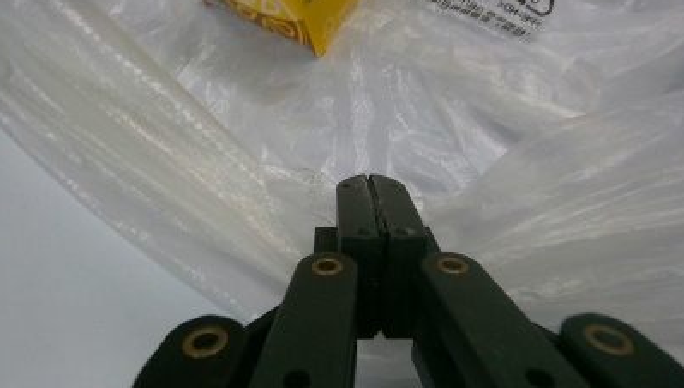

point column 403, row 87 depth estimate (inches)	4.8
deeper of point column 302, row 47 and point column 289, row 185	point column 302, row 47
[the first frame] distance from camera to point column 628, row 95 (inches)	4.1
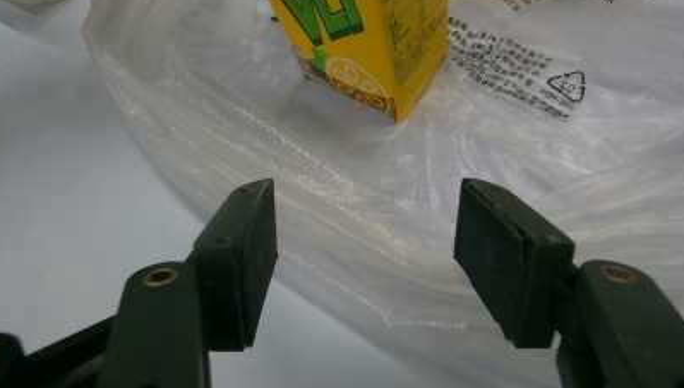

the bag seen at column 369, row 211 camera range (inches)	6.2
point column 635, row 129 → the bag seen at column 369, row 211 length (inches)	4.3
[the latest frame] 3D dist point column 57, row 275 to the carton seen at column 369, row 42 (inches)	7.5
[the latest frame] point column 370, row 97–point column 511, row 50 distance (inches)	2.7
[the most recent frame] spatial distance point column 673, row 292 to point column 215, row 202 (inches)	6.9
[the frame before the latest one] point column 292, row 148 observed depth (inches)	4.9
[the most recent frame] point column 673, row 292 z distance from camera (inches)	3.9
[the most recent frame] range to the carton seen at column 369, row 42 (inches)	5.4
